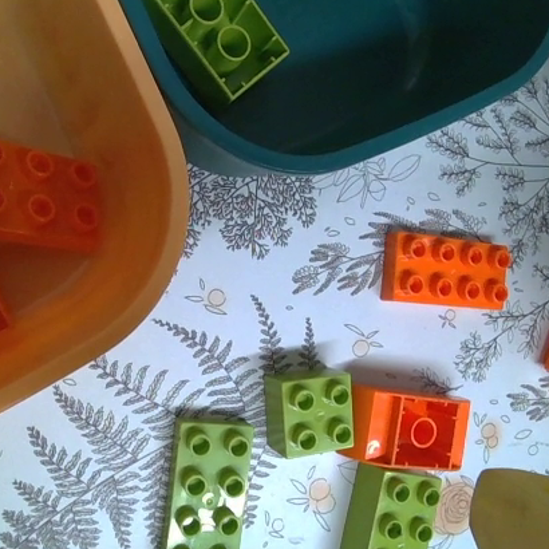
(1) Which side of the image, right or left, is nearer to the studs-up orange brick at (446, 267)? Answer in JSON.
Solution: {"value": "right"}
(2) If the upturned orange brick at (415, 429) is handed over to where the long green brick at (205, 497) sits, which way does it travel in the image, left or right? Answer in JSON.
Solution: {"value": "left"}
